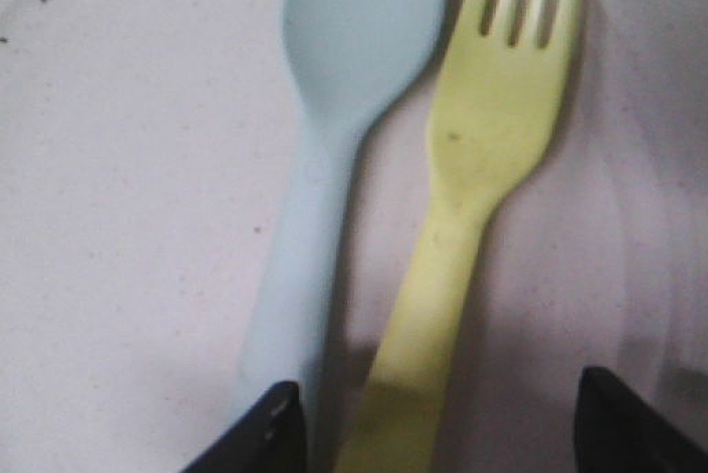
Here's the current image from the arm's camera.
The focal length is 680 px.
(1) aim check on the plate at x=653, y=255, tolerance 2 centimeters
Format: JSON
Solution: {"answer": false}
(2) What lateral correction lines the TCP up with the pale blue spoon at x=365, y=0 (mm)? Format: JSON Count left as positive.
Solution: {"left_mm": 17}
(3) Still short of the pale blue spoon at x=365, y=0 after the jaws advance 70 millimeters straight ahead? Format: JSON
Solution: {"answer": false}
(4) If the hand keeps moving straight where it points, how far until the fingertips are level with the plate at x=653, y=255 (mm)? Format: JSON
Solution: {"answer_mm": 25}
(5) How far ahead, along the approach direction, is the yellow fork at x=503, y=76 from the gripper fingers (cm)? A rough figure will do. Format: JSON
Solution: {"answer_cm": 4}
